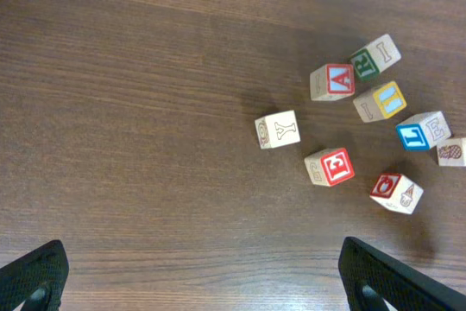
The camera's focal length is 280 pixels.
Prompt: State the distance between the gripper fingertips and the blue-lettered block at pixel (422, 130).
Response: 30.2 centimeters

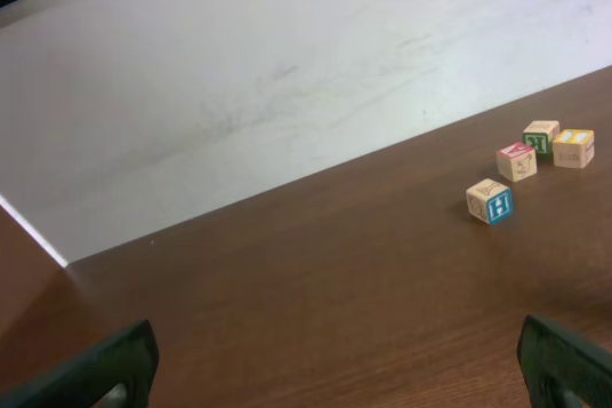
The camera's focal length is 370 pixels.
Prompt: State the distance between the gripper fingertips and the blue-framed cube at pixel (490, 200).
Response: 30.3 centimeters

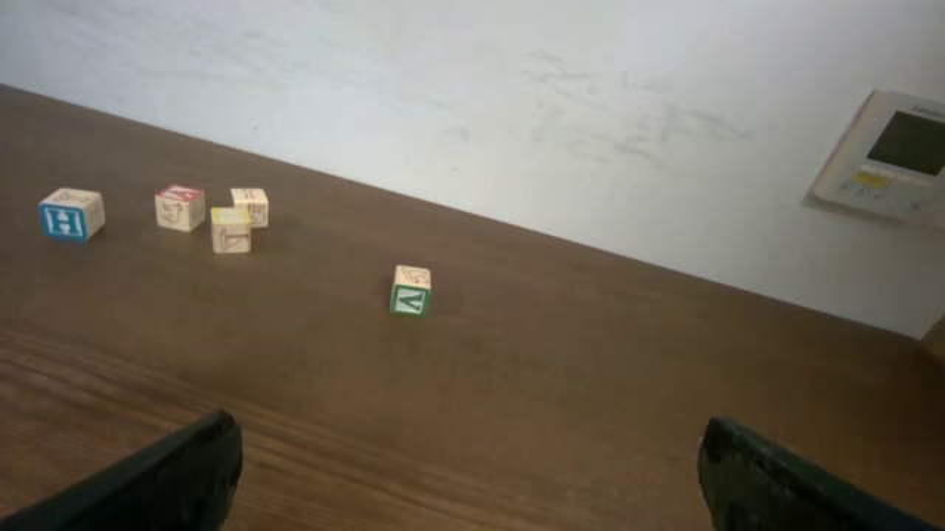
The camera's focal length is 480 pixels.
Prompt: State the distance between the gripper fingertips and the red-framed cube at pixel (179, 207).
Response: 43.0 centimeters

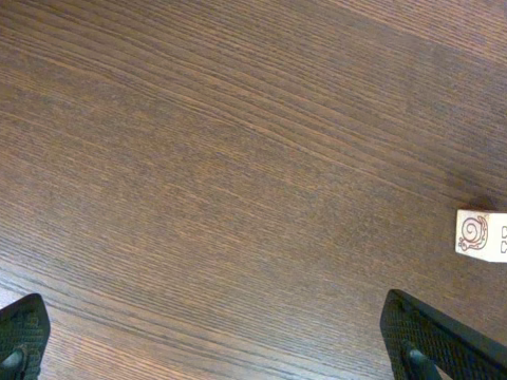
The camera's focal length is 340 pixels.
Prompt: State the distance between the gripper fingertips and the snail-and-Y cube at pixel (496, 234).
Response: 20.8 centimeters

